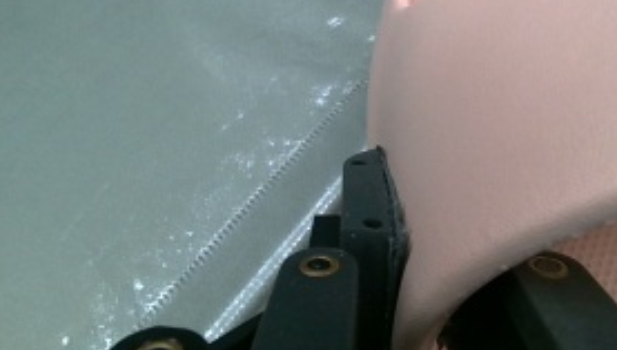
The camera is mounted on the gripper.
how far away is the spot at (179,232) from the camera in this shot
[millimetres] 173 millimetres
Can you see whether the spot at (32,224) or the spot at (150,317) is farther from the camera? The spot at (32,224)
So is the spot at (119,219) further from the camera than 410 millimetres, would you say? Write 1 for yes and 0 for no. 0
